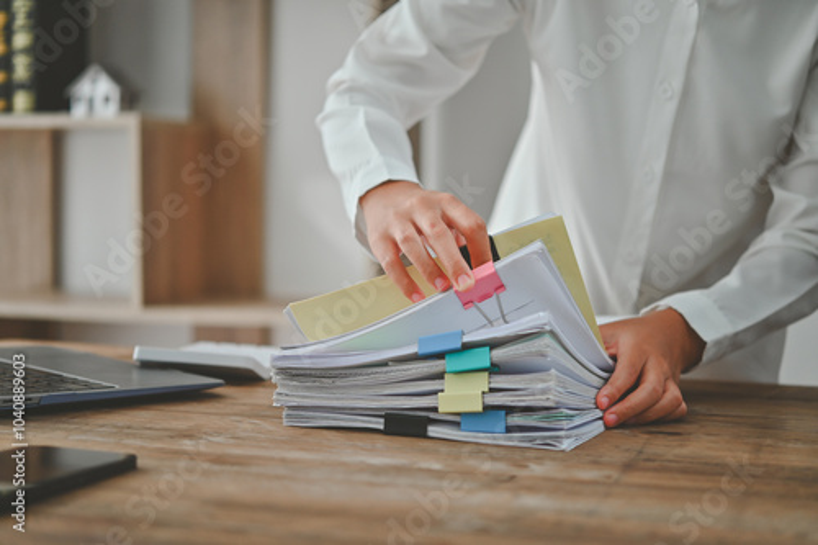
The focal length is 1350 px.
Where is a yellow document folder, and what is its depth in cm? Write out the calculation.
Position in the image: (393, 301)
Edge pixels: (292, 318), (573, 252)
Apparent span = √((573 − 292)² + (318 − 252)²) = 289 px
True span ≈ 24.5 cm
Distance = focal length × true span / apparent span = 1350 × 24.5 / 289 = 114.4 cm
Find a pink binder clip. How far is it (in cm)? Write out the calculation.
Position in the image: (483, 290)
Edge pixels: (478, 310), (491, 262)
Apparent span = √((491 − 478)² + (310 − 262)²) = 50 px
True span ≈ 4.0 cm
Distance = focal length × true span / apparent span = 1350 × 4.0 / 50 = 108.0 cm
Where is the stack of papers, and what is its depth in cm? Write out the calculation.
Position in the image: (462, 377)
Edge pixels: (275, 393), (602, 351)
Apparent span = √((602 − 275)² + (393 − 351)²) = 330 px
True span ≈ 26.7 cm
Distance = focal length × true span / apparent span = 1350 × 26.7 / 330 = 109.2 cm
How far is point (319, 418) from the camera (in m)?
1.12
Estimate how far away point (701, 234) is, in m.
1.57
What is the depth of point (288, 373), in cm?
114.2
